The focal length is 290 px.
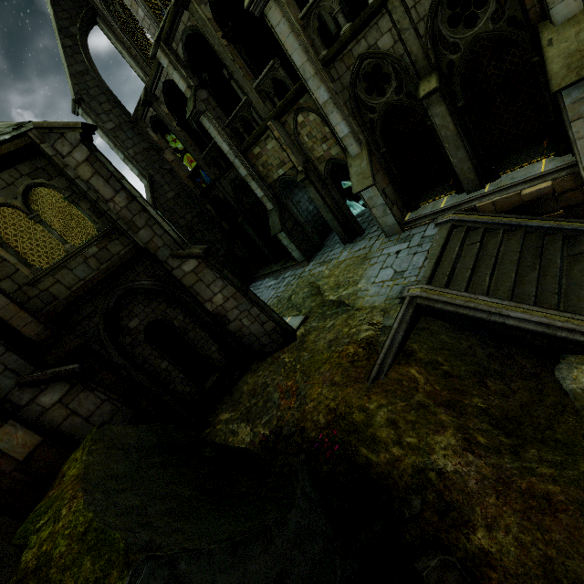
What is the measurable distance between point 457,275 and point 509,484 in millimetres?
5431

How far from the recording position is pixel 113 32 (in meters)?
17.4

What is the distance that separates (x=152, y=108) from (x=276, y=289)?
39.3 feet

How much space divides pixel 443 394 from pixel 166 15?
60.5 feet

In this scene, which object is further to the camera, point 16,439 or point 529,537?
point 16,439

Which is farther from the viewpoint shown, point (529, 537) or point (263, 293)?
point (263, 293)

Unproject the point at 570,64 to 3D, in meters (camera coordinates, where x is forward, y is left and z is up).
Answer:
(6.50, -6.20, 5.06)

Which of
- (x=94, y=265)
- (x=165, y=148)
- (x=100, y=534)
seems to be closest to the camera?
(x=100, y=534)

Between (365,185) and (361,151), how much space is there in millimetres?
1299

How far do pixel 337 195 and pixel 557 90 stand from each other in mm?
8053

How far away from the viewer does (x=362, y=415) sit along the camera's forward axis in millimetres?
6082

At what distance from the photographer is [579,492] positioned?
4.52 m

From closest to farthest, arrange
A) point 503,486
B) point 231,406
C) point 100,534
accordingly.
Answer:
point 100,534
point 503,486
point 231,406

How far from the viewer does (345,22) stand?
895cm

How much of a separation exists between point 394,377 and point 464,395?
4.80 feet

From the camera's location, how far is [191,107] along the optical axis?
13.5 metres

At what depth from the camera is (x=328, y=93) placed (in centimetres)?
1023

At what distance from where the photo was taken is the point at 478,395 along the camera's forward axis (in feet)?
21.2

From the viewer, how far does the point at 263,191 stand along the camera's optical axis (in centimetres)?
1537

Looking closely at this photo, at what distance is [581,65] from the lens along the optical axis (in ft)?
20.9

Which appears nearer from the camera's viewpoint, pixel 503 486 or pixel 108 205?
pixel 503 486

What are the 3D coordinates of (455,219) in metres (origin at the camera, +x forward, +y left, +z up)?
(9.95, -5.58, 2.47)

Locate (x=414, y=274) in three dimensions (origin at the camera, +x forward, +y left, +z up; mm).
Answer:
(9164, -3852, 558)
